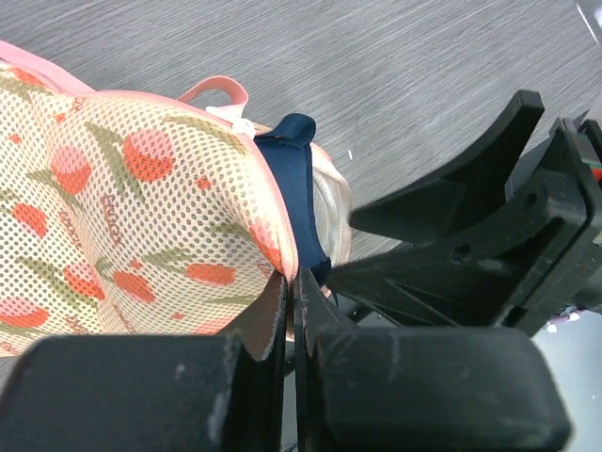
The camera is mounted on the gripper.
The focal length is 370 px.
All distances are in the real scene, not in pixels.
Between pixel (174, 121) and pixel (530, 29), the distance is 418 mm.
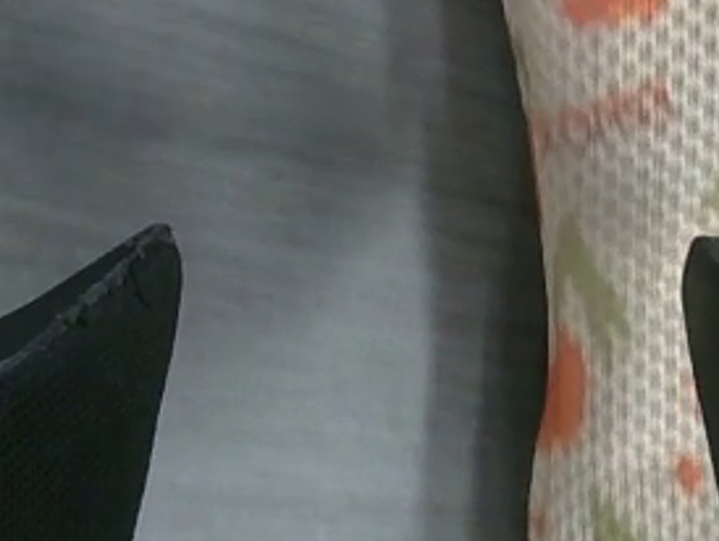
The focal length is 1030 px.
Between pixel (111, 80) and pixel (245, 453), the distance is 69 mm.
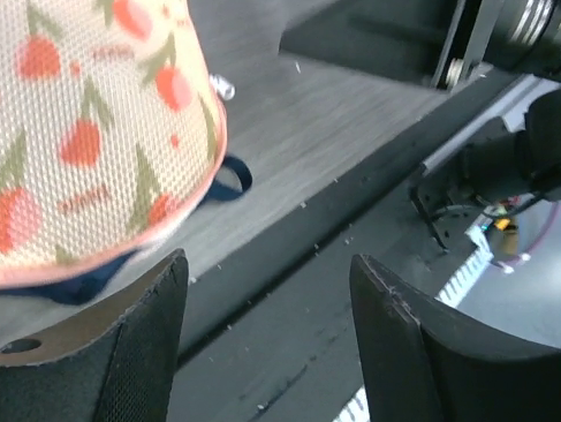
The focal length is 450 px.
Between pixel (233, 243) and pixel (97, 99), the distance is 134 mm.
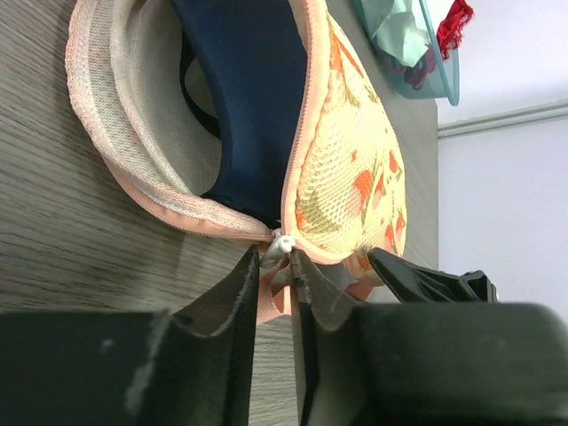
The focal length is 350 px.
Between pixel (108, 176) and pixel (273, 335), the distance is 143 mm.
